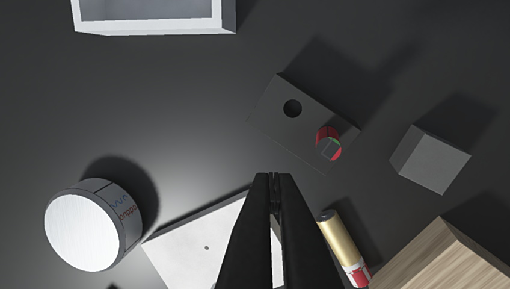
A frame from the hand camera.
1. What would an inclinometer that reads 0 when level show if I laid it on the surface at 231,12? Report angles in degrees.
90
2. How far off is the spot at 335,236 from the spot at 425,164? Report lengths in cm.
9
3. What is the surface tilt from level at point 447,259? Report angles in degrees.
0
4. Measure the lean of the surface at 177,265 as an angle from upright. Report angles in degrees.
90
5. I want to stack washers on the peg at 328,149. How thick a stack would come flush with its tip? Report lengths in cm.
4
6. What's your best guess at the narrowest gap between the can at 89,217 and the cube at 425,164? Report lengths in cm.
23
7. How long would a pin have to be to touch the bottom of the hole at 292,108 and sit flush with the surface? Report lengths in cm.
2
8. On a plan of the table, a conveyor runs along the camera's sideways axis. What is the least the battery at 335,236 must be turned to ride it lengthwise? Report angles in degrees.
59
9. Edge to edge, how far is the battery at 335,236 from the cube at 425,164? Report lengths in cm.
6
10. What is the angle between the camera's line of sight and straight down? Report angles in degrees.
19
